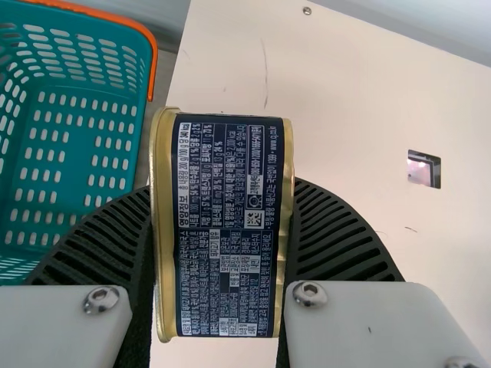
Does the can measure less than 60 mm from side to side? Reply YES or NO. -> YES
The can — real length, in mm? Answer in a sentence. -> The actual length of the can is close to 82 mm.
Looking at this photo, what's the depth of the can, in mm? Answer in a sentence. -> From where the picture was taken, the can is about 104 mm away.
